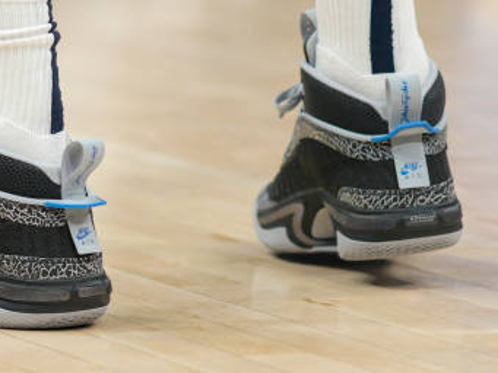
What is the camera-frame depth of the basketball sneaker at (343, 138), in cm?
508.1
